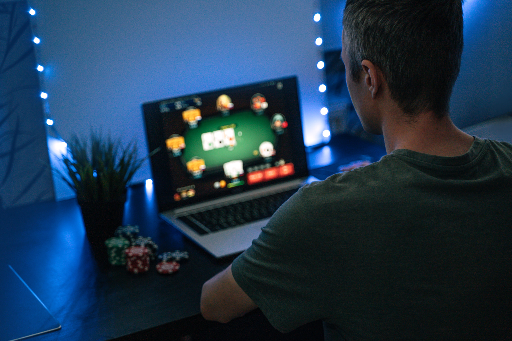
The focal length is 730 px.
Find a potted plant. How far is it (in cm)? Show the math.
Position in the image: (99, 181)
Opposite edges: (97, 133), (102, 247)
Span in pixels = √((102 - 97)² + (247 - 133)²) = 114 px
True span ≈ 23.1 cm
Distance from the camera = focal length × true span / span in pixels = 730 × 23.1 / 114 = 147.9 cm
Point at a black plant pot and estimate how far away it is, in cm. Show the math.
Position in the image: (101, 222)
Opposite edges: (95, 254), (106, 201)
Span in pixels = √((106 - 95)² + (254 - 201)²) = 54 px
True span ≈ 11.0 cm
Distance from the camera = focal length × true span / span in pixels = 730 × 11.0 / 54 = 148.7 cm
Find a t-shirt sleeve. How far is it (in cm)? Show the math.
Position in the image: (285, 267)
Opposite edges: (281, 331), (290, 198)
Span in pixels = √((290 - 281)² + (331 - 198)²) = 133 px
True span ≈ 19.9 cm
Distance from the camera = focal length × true span / span in pixels = 730 × 19.9 / 133 = 109.2 cm
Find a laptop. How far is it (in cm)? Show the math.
Position in the image: (226, 161)
Opposite edges: (182, 231), (281, 78)
Span in pixels = √((281 - 182)² + (231 - 78)²) = 182 px
True span ≈ 41.1 cm
Distance from the camera = focal length × true span / span in pixels = 730 × 41.1 / 182 = 164.9 cm
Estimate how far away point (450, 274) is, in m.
1.05
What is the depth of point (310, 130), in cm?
200.5
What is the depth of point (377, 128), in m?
1.20
